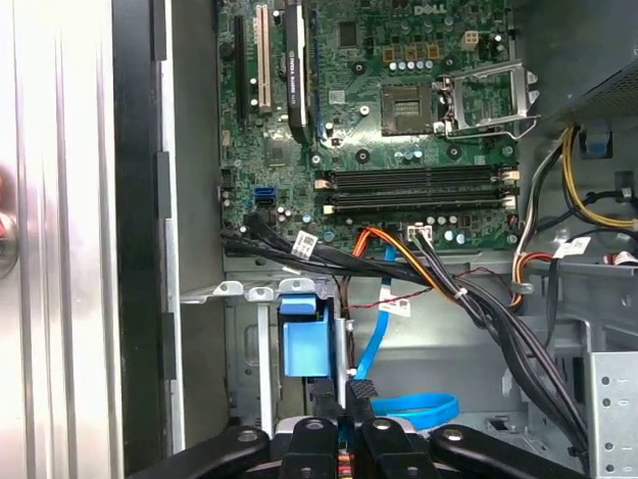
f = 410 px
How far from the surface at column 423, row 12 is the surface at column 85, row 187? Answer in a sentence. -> The vector from the surface at column 85, row 187 to the surface at column 423, row 12 has a length of 33.5 centimetres.
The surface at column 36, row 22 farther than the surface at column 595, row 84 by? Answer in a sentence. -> The depth gap between the surface at column 595, row 84 and the farther surface at column 36, row 22 is 13.5 centimetres.
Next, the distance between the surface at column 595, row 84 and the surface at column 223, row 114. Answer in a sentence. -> Measured in 3D, the distance from the surface at column 595, row 84 to the surface at column 223, row 114 is 26.8 centimetres.
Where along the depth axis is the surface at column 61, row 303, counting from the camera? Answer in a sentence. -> The surface at column 61, row 303 has a depth from the camera of 36.8 centimetres.
